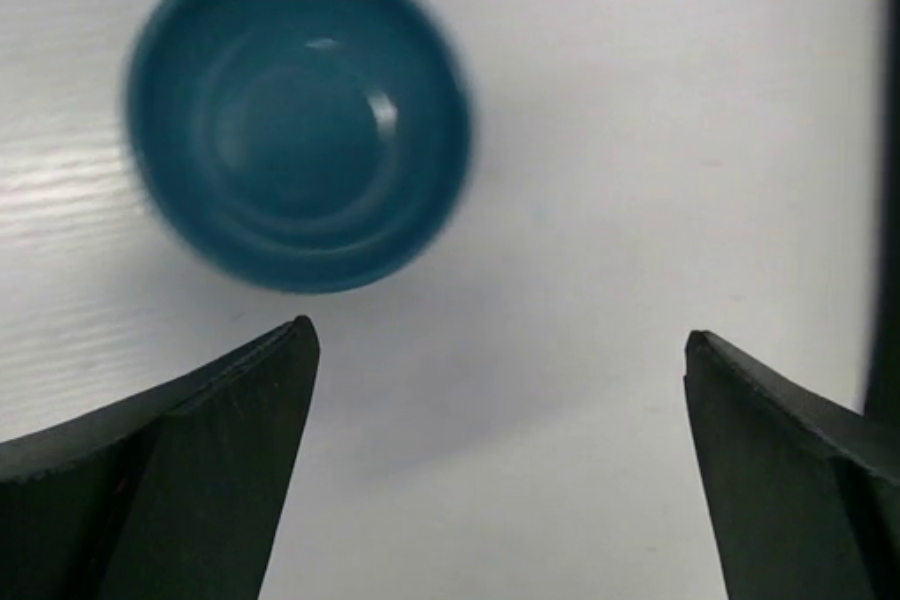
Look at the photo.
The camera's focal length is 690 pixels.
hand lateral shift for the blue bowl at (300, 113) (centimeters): left 8
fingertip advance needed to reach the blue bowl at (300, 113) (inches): 5
